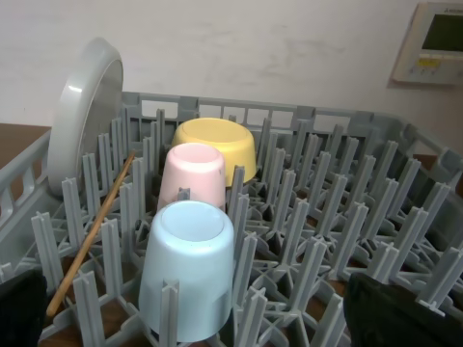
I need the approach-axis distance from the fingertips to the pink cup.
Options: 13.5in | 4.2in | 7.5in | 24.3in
7.5in
